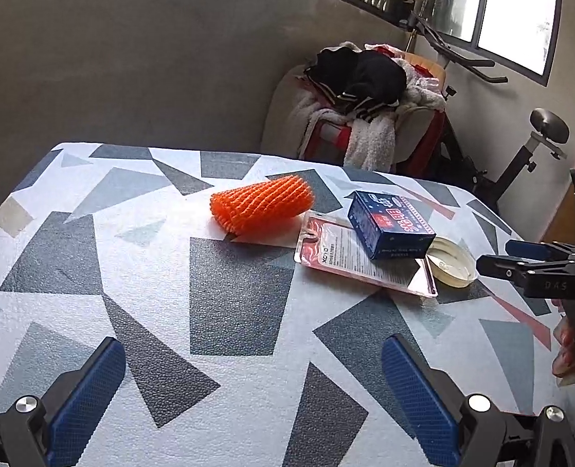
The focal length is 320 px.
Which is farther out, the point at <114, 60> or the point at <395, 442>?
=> The point at <114, 60>, by depth.
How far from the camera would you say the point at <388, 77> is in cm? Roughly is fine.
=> 94 centimetres.
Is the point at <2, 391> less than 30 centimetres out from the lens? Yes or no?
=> yes
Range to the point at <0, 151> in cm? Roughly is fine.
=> The point at <0, 151> sits about 66 centimetres away.
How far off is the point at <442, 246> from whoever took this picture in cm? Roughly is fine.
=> I'd say 42 centimetres.
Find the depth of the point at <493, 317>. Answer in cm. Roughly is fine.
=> 32 centimetres or so.
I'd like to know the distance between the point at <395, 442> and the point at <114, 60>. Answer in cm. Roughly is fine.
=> Looks like 111 centimetres.
